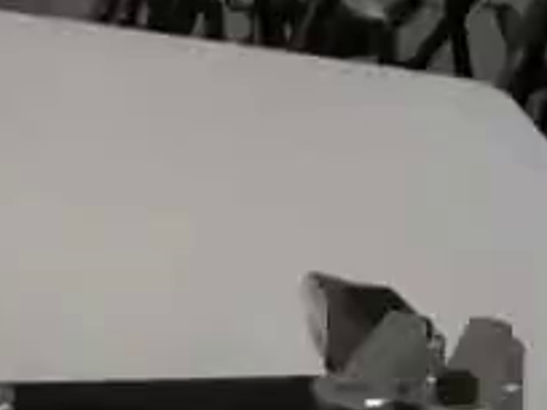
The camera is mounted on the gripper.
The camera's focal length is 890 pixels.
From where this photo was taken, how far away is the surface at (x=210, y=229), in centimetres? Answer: 41.1
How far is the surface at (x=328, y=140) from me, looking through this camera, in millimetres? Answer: 521
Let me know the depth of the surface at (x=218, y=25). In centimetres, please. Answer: 114.3
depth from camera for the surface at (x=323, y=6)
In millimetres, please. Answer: 1179
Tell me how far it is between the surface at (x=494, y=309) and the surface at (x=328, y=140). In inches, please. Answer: 6.0
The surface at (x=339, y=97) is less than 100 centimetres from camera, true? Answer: Yes.
